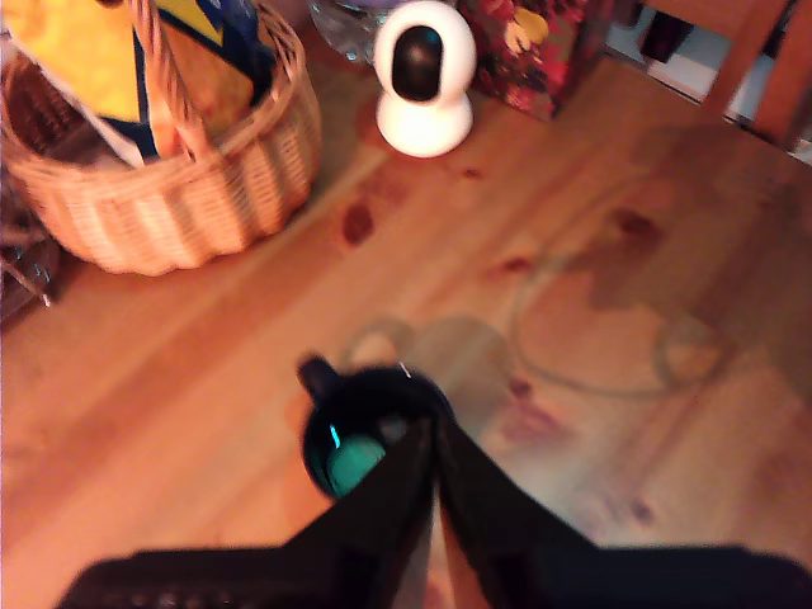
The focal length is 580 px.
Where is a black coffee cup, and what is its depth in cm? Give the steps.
Pixel: (364, 409)
Edges: (302, 444), (406, 368)
Span in the image = √((406 − 302)² + (444 − 368)²) = 129 px
Real span ≈ 7.0 cm
Distance from the camera = focal length × real span ÷ span in the image = 580 × 7.0 ÷ 129 = 31.5 cm
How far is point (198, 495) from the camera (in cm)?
38.4
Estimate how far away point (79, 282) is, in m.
0.462
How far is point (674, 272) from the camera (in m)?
0.456
